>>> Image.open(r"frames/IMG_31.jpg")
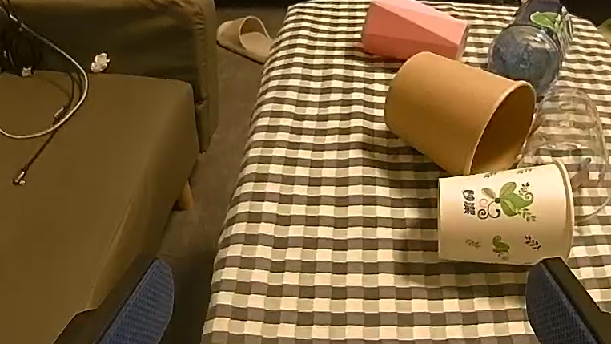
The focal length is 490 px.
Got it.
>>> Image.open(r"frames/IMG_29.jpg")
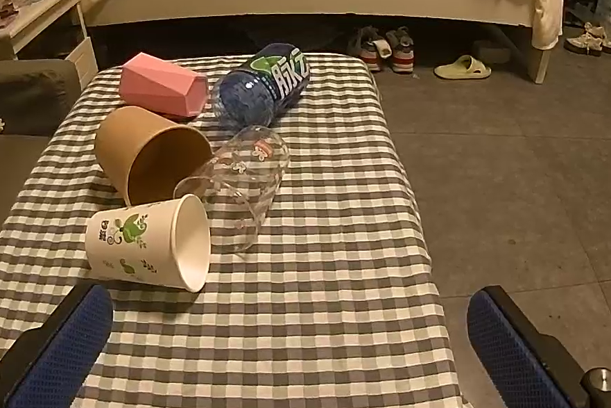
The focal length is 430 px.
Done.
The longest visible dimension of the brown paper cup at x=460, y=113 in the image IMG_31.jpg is 0.11 meters.
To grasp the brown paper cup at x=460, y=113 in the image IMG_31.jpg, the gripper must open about 0.08 meters.
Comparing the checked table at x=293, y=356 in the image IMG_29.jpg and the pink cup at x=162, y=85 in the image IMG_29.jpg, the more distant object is the pink cup.
